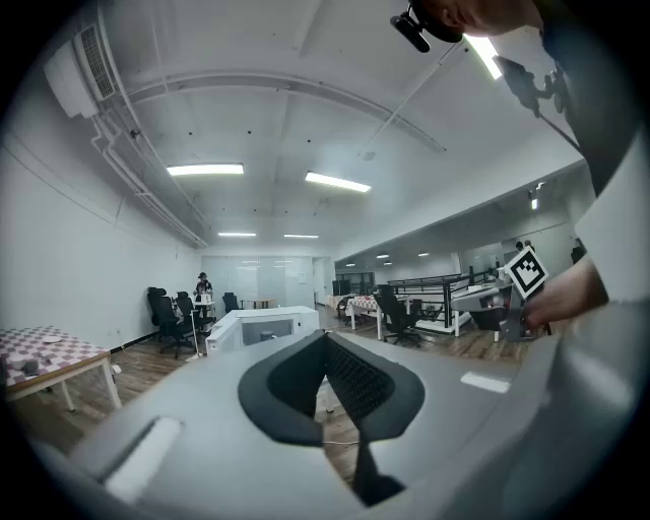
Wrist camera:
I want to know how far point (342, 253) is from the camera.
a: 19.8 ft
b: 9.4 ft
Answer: a
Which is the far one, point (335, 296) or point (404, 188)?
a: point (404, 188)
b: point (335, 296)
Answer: b
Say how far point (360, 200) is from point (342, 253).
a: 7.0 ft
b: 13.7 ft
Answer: a
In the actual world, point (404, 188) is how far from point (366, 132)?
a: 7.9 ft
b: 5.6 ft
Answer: b
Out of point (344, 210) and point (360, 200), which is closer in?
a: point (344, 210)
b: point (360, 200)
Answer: b
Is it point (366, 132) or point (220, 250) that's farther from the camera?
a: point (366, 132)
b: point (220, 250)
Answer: b
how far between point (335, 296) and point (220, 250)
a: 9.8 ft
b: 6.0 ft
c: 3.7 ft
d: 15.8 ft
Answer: d
